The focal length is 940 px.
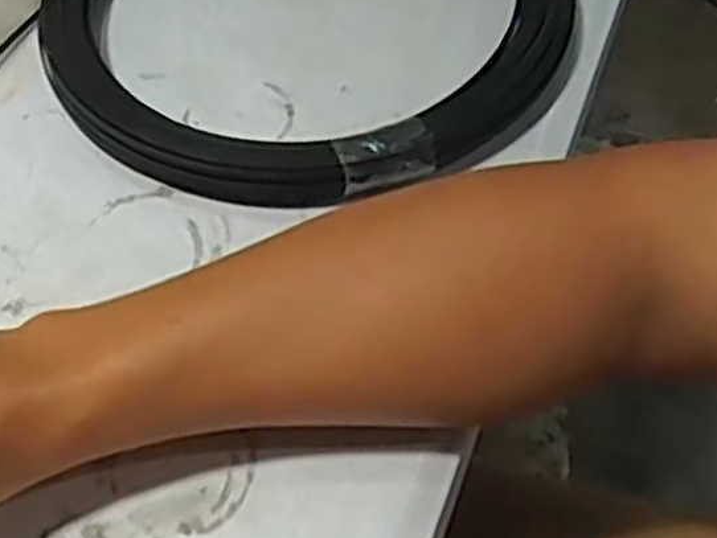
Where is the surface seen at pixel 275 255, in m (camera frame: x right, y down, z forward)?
(-0.033, -0.006, 0.368)

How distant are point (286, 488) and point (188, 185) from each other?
0.16 meters

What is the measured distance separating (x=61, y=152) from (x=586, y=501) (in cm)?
33.5

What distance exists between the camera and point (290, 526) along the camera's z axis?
376 millimetres

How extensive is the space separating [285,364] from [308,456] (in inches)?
2.28

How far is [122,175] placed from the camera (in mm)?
479

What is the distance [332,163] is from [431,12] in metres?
0.15

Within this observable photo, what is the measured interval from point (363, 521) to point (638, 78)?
48.68 inches

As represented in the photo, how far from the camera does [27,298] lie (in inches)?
17.08

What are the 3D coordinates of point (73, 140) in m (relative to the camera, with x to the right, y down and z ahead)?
(-0.154, -0.069, 0.491)

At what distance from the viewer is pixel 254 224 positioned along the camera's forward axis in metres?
0.46

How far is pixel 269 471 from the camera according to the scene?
38.9cm

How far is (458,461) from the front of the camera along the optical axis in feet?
1.28

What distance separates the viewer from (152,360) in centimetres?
34.4

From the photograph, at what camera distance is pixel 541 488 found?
542mm

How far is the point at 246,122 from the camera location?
1.658 feet

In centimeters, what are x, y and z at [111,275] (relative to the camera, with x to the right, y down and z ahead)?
(-12.0, 0.3, 44.7)

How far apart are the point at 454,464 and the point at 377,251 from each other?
0.301ft
